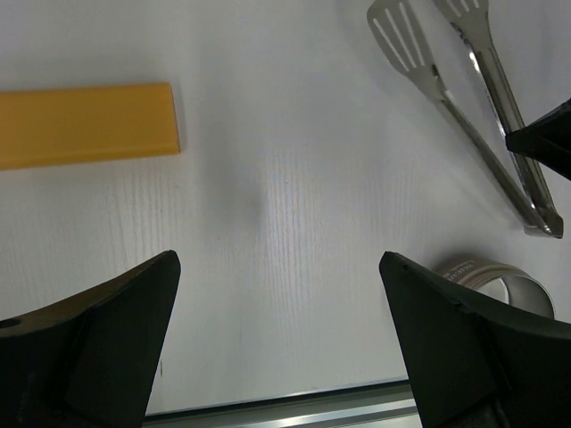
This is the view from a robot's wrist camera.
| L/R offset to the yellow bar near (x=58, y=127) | 15 centimetres to the left |
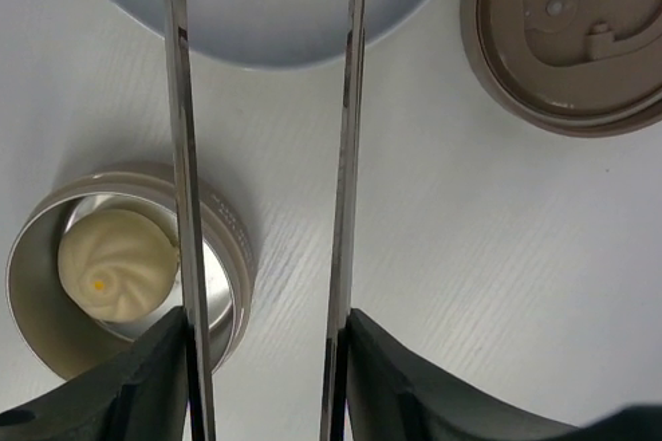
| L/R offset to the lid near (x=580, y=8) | 14 centimetres to the right |
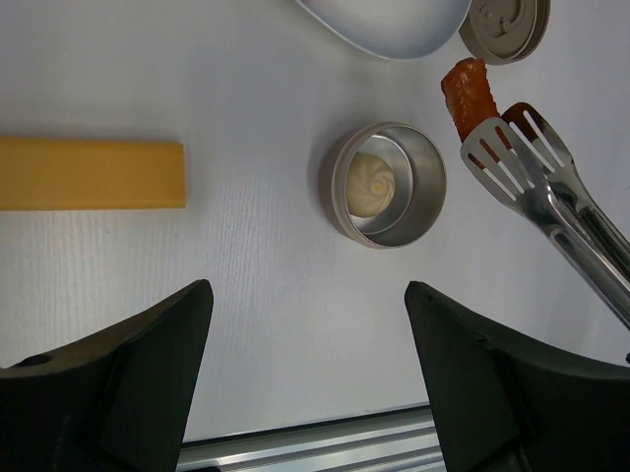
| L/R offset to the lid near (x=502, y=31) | 20 centimetres to the right |
